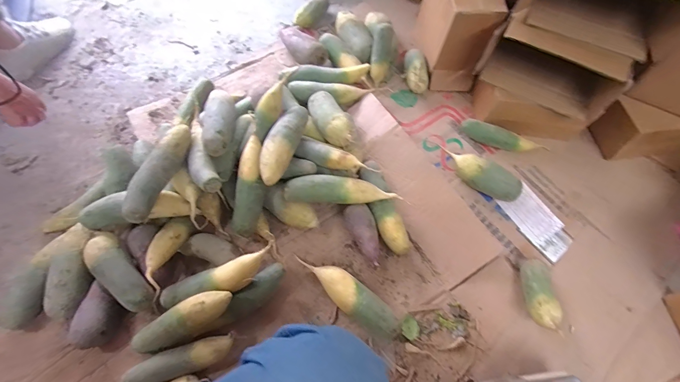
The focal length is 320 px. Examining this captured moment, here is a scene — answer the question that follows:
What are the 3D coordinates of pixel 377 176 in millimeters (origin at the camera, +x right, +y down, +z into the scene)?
(89, -34, 740)

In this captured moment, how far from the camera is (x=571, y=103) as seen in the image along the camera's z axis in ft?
2.582

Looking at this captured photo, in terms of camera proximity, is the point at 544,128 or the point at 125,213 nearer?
the point at 125,213

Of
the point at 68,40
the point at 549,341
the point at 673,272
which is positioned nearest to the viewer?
the point at 549,341

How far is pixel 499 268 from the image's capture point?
2.323 feet

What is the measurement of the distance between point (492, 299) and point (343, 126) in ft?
1.642

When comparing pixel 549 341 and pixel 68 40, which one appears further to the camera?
pixel 68 40

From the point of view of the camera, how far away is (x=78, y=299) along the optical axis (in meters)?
0.594

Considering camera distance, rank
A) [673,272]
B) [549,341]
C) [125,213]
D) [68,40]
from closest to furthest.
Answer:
[125,213] < [549,341] < [673,272] < [68,40]

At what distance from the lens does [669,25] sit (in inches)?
25.16

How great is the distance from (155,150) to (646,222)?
1.169 meters

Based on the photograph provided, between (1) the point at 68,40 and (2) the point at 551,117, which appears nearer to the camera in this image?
(2) the point at 551,117

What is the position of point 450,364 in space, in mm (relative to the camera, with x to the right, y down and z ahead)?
(221, 348, 634)

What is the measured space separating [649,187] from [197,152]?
3.708ft

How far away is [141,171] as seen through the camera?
60.1cm

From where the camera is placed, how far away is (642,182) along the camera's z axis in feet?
2.761

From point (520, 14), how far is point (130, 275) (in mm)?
987

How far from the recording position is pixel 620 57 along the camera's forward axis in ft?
2.185

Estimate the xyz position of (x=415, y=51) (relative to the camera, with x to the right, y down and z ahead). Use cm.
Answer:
(22.4, -41.1, 93.1)

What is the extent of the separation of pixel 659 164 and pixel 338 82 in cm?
89.3

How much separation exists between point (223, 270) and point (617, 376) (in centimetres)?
80.9

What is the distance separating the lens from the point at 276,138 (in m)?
0.647

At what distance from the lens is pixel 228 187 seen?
28.95 inches
